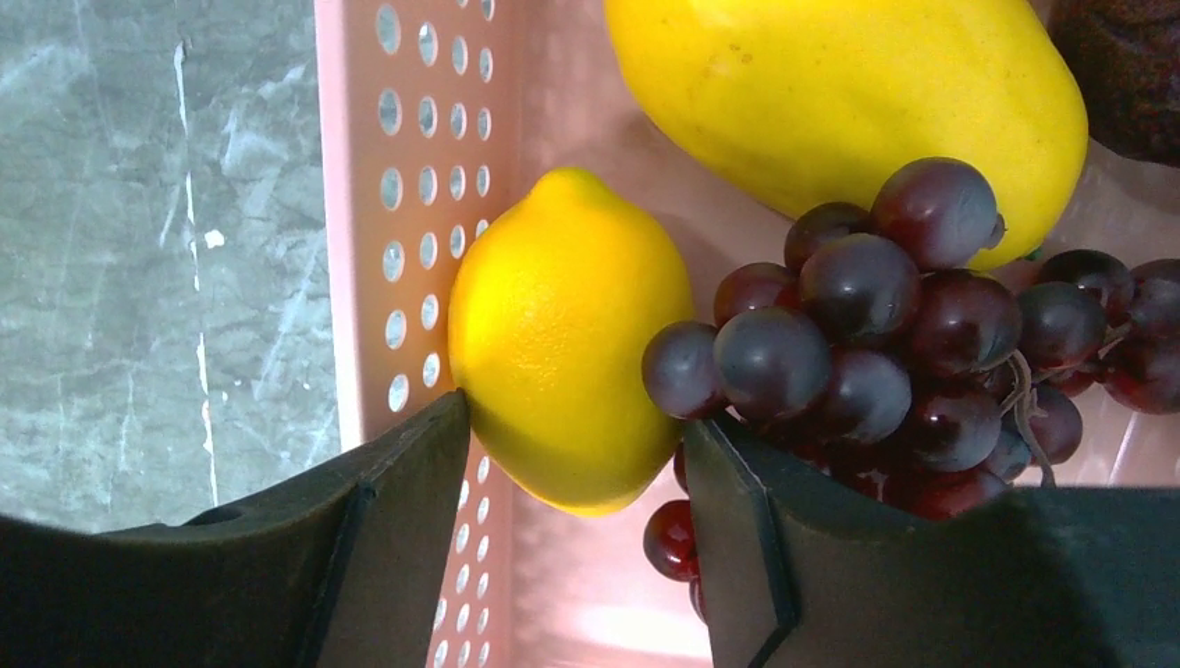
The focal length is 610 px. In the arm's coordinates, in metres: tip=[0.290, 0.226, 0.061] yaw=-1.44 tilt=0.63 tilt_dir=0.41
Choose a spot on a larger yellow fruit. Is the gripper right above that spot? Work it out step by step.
Larger yellow fruit: pixel (571, 288)
Where the gripper would land: (577, 407)
Error right in the image ≈ 0.001 m
Error up in the image ≈ 0.032 m
Image right, in the arm's axes = (cos(yaw), sin(yaw)) = (cos(-1.44), sin(-1.44)) = (0.130, -0.991)
Image up, in the arm's axes = (-sin(yaw), cos(yaw)) = (0.991, 0.130)
Move = error right × image right + error up × image up = 0.001 × (0.130, -0.991) + 0.032 × (0.991, 0.130) = (0.032, 0.003) m
Goal = tip + move = (0.290, 0.226) + (0.032, 0.003) = (0.322, 0.229) m
Length of the move = √(0.032² + 0.003²) = 0.032 m
Lined up (within 0.02 m)? 0.032 ≥ 0.02, so no
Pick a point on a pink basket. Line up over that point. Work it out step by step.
Pink basket: pixel (473, 93)
Where the gripper would land: (577, 407)
Error right in the image ≈ -0.029 m
Error up in the image ≈ 0.074 m
Image right, in the arm's axes = (cos(yaw), sin(yaw)) = (cos(-1.44), sin(-1.44)) = (0.130, -0.991)
Image up, in the arm's axes = (-sin(yaw), cos(yaw)) = (0.991, 0.130)
Move = error right × image right + error up × image up = -0.029 × (0.130, -0.991) + 0.074 × (0.991, 0.130) = (0.070, 0.038) m
Goal = tip + move = (0.290, 0.226) + (0.070, 0.038) = (0.360, 0.264) m
Length of the move = √(0.070² + 0.038²) = 0.080 m
Lined up before the move (within 0.02 m)? 0.080 ≥ 0.02, so no
